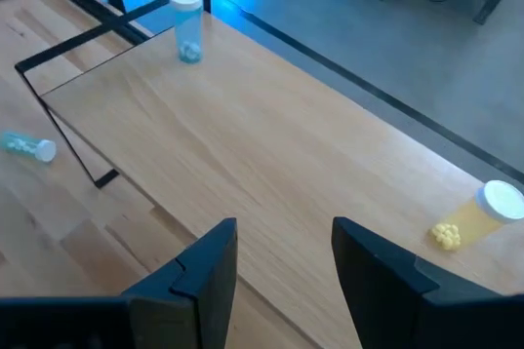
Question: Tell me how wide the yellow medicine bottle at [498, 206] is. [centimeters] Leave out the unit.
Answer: 2.6

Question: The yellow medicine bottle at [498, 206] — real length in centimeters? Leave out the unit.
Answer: 6.3

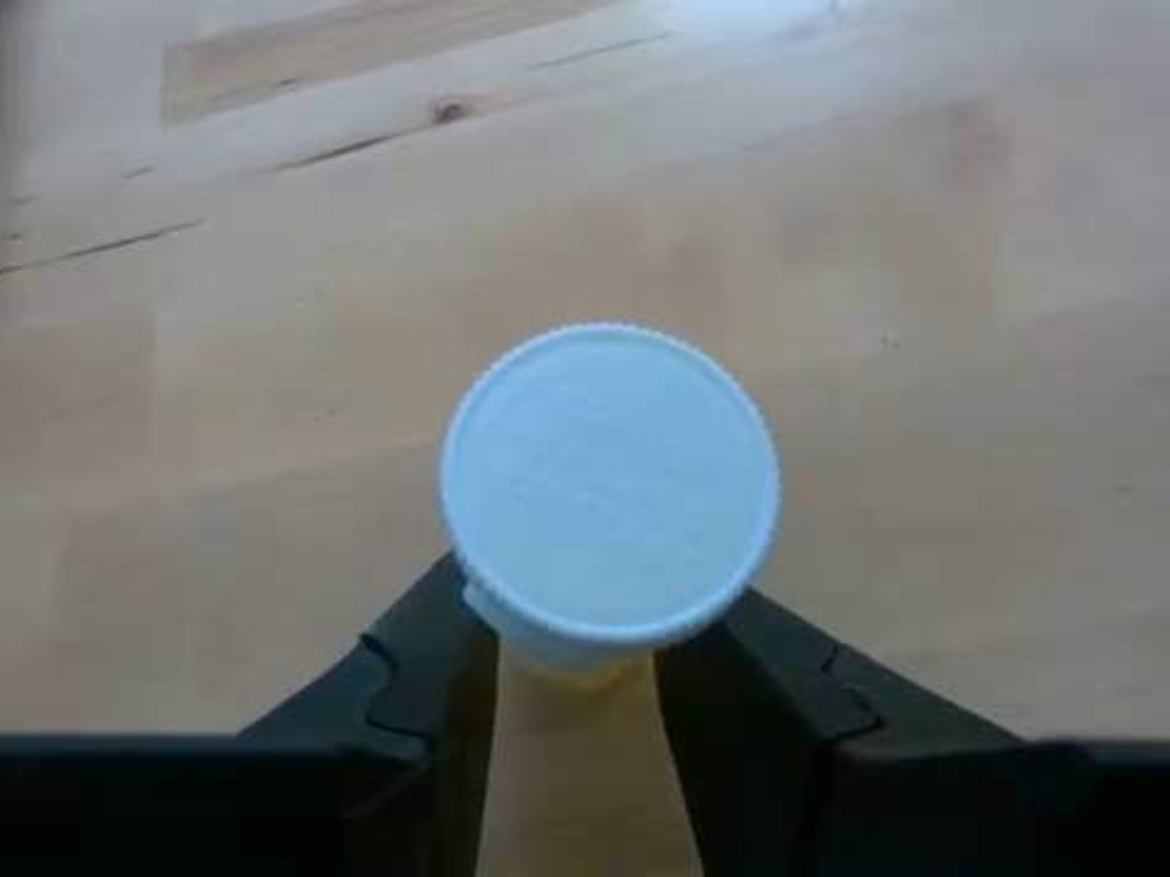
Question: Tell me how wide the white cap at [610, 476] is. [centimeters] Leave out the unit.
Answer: 2.7

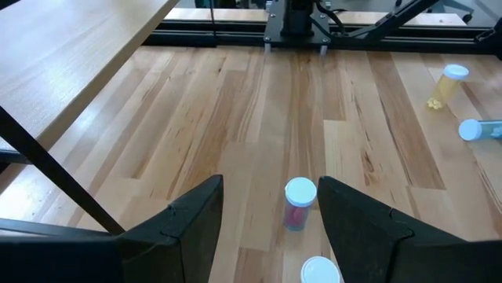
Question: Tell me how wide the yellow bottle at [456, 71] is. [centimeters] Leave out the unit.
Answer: 2.7

